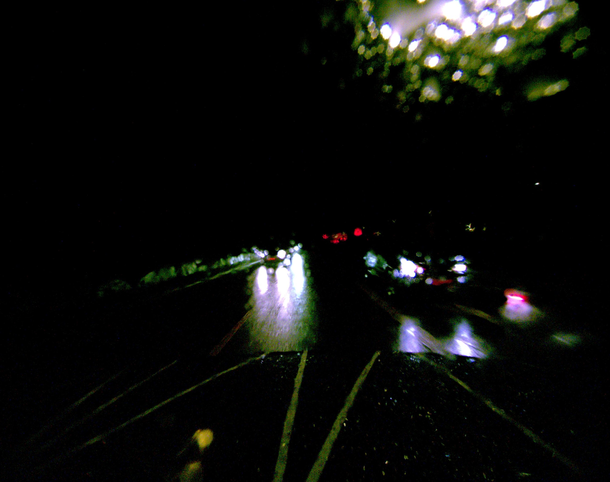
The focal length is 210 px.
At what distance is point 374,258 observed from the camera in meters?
7.43

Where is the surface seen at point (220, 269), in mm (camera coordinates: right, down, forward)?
(-5211, 1571, 12978)

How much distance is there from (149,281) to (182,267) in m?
2.07

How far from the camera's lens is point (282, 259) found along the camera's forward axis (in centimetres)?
1533

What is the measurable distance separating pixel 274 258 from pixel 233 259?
3.17 m

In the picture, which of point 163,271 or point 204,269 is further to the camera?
point 204,269

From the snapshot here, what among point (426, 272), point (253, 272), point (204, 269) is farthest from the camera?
point (253, 272)

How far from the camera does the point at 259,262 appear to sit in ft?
60.7

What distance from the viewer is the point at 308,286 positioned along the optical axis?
26.8 feet

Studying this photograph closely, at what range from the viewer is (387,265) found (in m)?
6.06

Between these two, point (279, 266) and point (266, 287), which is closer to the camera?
point (266, 287)

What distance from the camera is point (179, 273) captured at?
9.57 metres

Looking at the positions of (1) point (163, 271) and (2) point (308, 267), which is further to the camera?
(2) point (308, 267)

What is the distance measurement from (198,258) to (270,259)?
5.01m

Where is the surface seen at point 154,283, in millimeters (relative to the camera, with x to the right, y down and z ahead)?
(-5571, 1475, 7869)

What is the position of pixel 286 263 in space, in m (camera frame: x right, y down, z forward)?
(-1.47, 1.50, 16.00)

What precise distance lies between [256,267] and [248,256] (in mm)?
4934

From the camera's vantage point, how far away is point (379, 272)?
6.65 m

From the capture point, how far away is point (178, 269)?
9484 millimetres

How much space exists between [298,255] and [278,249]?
869 centimetres

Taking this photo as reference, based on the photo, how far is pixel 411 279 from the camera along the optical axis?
17.1ft

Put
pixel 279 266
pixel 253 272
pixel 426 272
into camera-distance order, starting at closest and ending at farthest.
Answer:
pixel 426 272, pixel 253 272, pixel 279 266

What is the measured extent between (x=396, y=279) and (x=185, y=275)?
9.00 metres
